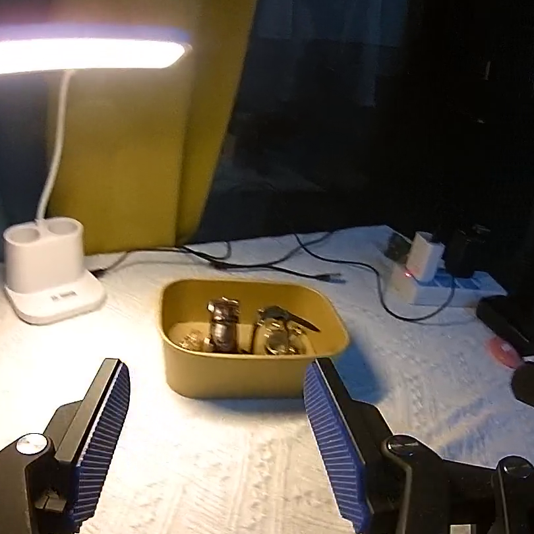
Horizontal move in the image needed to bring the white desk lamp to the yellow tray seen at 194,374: right.
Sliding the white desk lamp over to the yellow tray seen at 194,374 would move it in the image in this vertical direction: down.
